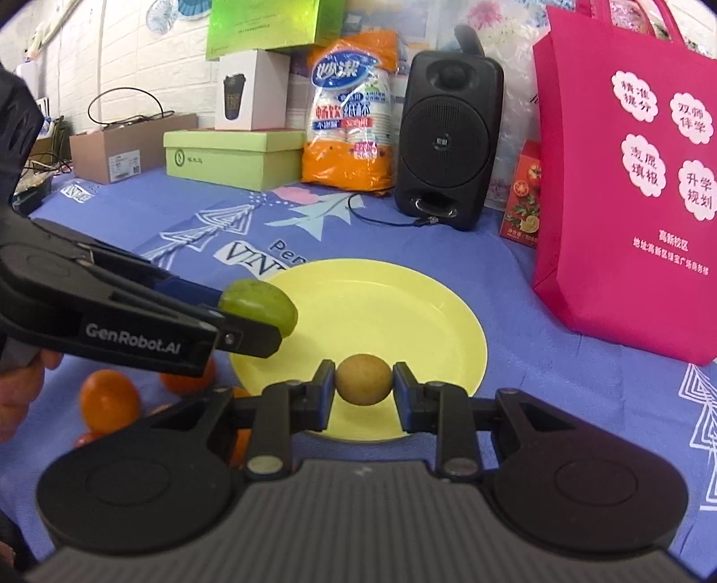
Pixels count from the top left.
[request] Is the spot at 518,153 out past 100cm from the camera? True or false?
[reply] false
[request] Now determine: the spot at 302,21 or the spot at 377,468, which is farther from the camera?
[reply] the spot at 302,21
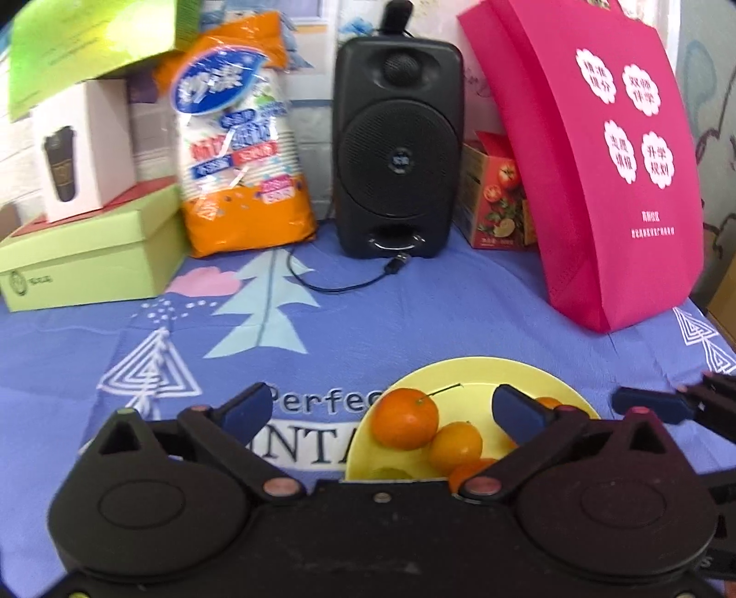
[request] Is the spot at 646,250 out past 20cm from the camera? True or false?
[reply] true
[request] Now determine: the spot at 337,198 or the spot at 306,124, which is farther from the camera?
[reply] the spot at 306,124
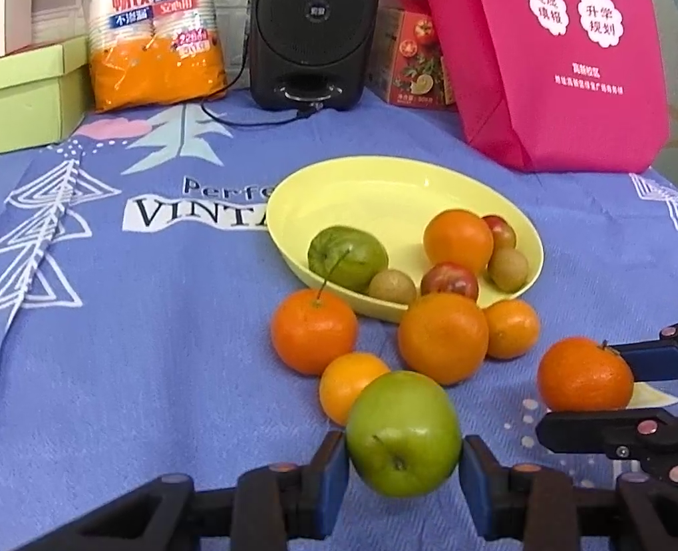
[request] Is the spot at 440,414 out past 20cm from the camera? True or false?
[reply] false
[request] Now determine: the spot at 485,150 or the spot at 649,259, which is farther from the camera?
[reply] the spot at 485,150
